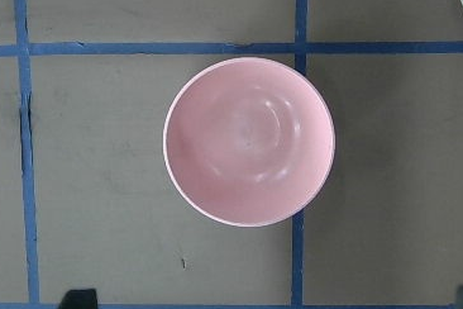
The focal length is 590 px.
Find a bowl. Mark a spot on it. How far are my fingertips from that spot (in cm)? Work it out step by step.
Where the fingertips would meet: at (272, 300), depth ≈ 16.0 cm
Bowl: at (247, 138), depth ≈ 50.4 cm
Ahead = object depth - fingertip depth = 50.4 - 16.0 = 34.4 cm
Right of the fingertips ≈ 0.4 cm
Down from the fingertips ≈ -1.4 cm
Straight-line distance = √(ahead² + right² + down²) = √(34.4² + 0.4² + (-1.4)²) = 34.4 cm
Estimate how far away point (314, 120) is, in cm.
47.2
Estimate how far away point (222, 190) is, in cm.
48.9
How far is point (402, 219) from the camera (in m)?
0.52
